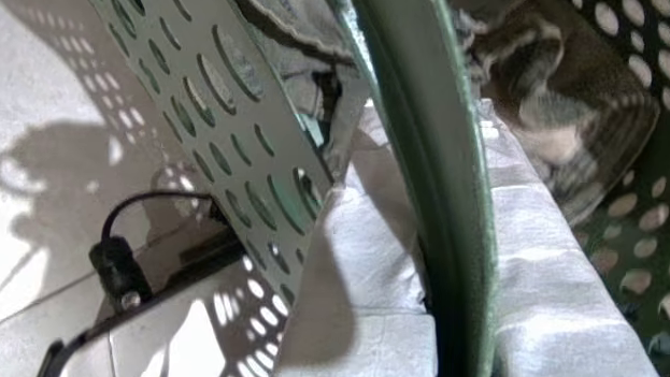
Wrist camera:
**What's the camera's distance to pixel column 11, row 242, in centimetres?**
It's about 67.5 cm away.

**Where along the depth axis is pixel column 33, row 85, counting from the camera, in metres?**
Close to 0.691 m.

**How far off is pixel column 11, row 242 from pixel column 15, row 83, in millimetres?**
Best guess: 152 mm.

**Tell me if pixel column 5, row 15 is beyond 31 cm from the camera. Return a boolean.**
True

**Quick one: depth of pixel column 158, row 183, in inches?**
28.4 in from the camera.

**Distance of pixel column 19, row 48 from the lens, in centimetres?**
69.0 cm.

